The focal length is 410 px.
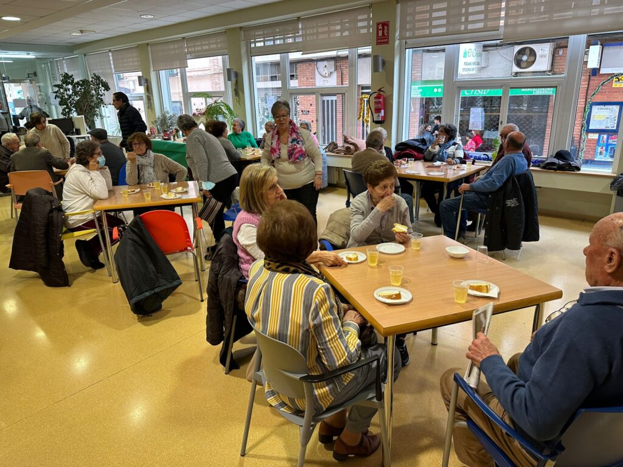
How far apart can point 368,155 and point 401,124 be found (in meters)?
2.83

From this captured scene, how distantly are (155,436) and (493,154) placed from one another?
521cm

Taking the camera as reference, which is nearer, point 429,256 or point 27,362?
point 429,256

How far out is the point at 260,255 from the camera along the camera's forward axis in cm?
225

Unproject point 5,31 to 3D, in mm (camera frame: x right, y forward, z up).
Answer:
(-5676, 7688, 3748)

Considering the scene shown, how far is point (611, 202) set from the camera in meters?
4.98

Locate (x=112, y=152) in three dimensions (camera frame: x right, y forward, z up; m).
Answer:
(-2.39, 4.97, 0.97)

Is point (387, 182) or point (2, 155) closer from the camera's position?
point (387, 182)

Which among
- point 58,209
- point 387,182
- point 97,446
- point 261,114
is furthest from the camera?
point 261,114

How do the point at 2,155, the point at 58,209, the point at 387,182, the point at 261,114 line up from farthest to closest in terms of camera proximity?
the point at 261,114
the point at 2,155
the point at 58,209
the point at 387,182

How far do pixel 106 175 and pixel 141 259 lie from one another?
1.62 metres

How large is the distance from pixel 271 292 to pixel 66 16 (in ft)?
23.8

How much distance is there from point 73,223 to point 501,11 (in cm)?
545

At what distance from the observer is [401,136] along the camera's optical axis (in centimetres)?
668

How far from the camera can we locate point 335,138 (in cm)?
773

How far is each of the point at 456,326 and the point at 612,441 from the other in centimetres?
184

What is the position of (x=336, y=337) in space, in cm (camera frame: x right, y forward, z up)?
(9, 143, -36)

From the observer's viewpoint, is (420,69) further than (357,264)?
Yes

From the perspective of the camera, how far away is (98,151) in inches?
146

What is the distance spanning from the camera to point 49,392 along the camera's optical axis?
7.73 ft

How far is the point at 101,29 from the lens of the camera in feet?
30.3

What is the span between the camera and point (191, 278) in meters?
3.86

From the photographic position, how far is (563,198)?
543cm
